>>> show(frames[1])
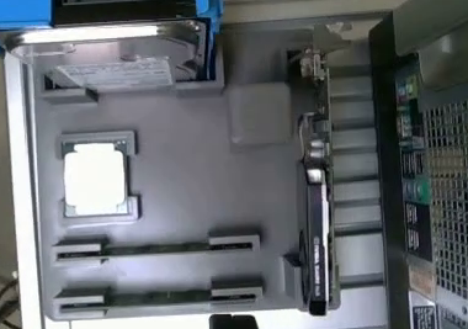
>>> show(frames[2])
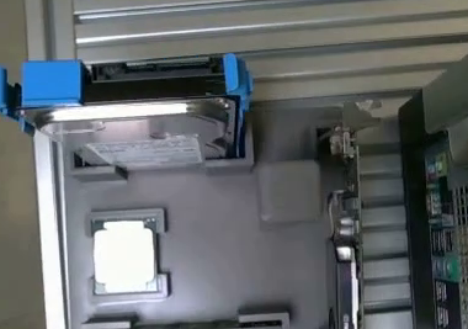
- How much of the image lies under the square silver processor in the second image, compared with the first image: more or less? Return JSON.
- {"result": "less"}
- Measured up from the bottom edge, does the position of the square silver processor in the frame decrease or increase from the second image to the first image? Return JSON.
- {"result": "increase"}
